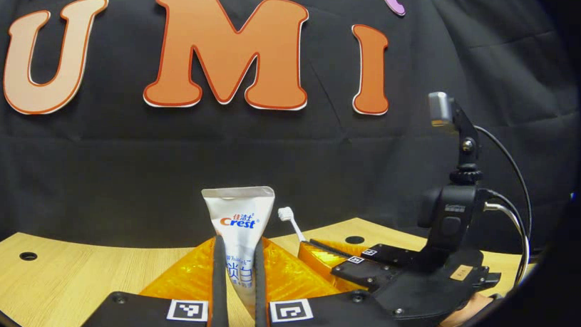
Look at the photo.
Input: What's the camera depth reading for the point at <197, 108>?
Output: 43.3cm
Input: What's the camera depth reading for the point at <148, 13>?
Output: 31.5cm
Input: What's the camera depth reading for the point at <355, 193>?
Output: 72.5cm
